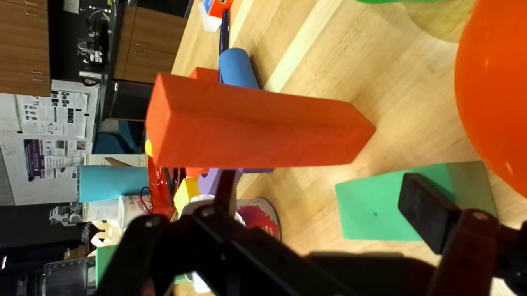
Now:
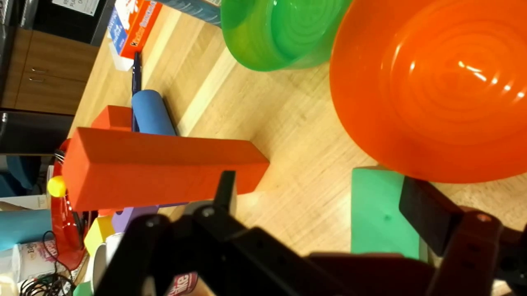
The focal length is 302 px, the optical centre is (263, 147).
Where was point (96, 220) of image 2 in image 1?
[184, 181]
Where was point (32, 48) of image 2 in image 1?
[137, 24]
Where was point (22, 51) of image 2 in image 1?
[129, 26]
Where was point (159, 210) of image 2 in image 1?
[241, 176]
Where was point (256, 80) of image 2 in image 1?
[363, 26]
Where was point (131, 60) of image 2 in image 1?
[219, 19]
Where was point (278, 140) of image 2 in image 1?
[389, 101]
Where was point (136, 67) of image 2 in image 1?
[224, 26]
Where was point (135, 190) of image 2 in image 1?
[219, 149]
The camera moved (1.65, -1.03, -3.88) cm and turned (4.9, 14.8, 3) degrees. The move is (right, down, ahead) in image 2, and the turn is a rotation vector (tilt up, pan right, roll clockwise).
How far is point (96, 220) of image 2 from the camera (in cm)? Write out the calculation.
In image 1: (184, 181)
Lens distortion: small
Without the rotation = (184, 181) rotated by (-4.9, -14.8, -3) degrees = (93, 220)
Parallax in x = 93 - 96 = -3 px, too small to triangulate
Depth ~ 46.2 cm
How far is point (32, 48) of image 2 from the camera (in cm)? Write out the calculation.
In image 1: (137, 24)
Lens distortion: small
Without the rotation = (137, 24) rotated by (-4.9, -14.8, -3) degrees = (31, 46)
Parallax in y = 46 - 48 = -2 px, too small to triangulate
Depth ~ 257.7 cm
